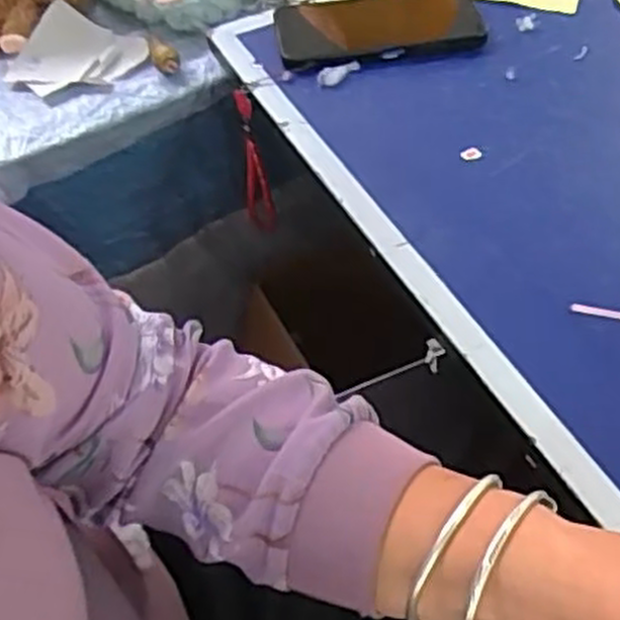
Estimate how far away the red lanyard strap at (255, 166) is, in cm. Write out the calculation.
Endpoints: (236, 88), (265, 228)
Actual size ~ 12.2 cm
Size in the image = sqrt((265 - 236)**2 + (228 - 88)**2) = 143 px
Focal length ~ 800 px
Depth = focal length * actual size / size in the image = 800 * 12.2 / 143 = 68.3 cm
